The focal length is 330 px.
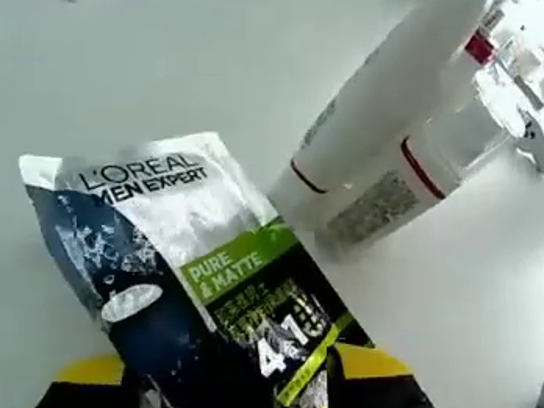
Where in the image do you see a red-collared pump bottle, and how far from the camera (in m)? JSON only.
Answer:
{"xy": [402, 174], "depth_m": 0.120}

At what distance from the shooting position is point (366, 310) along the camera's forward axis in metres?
0.180

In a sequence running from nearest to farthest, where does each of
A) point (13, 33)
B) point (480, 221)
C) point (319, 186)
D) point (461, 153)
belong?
point (461, 153)
point (319, 186)
point (13, 33)
point (480, 221)

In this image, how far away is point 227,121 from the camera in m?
0.202

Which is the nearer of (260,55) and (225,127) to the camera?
(225,127)

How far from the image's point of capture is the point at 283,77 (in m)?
0.246

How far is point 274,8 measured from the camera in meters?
0.304

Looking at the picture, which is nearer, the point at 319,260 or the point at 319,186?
the point at 319,186

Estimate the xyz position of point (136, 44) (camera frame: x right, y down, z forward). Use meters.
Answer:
(-0.095, -0.116, 0.204)

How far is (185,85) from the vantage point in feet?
0.665

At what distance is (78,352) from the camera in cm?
11.1

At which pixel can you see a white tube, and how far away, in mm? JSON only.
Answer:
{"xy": [410, 57], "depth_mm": 92}

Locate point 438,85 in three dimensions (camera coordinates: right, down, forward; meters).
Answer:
(0.059, -0.040, 0.099)

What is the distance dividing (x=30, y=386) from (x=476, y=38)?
0.798 ft

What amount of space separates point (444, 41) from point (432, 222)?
0.604 feet

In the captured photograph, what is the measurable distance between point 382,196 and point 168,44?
0.188 metres

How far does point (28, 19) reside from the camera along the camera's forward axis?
177 millimetres

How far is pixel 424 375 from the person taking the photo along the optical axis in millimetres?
176

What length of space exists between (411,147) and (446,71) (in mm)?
31
